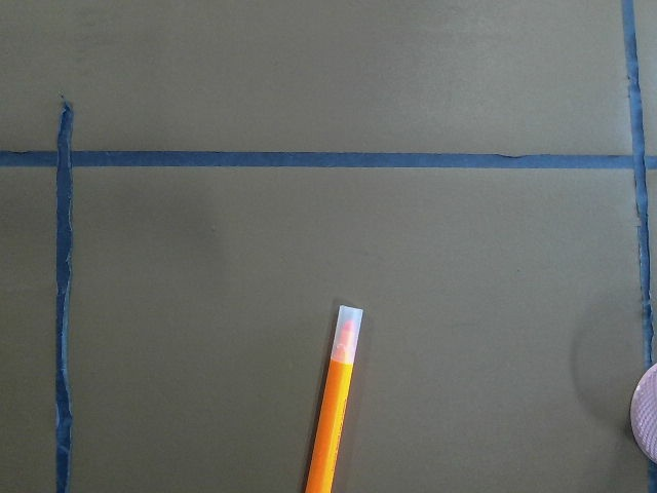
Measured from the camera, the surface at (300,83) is 0.324 m away.
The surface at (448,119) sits 0.336 m from the camera.
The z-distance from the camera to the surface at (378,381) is 0.320 m.
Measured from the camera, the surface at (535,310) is 0.336 m away.
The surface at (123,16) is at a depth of 0.312 m.
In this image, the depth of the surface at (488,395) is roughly 0.329 m.
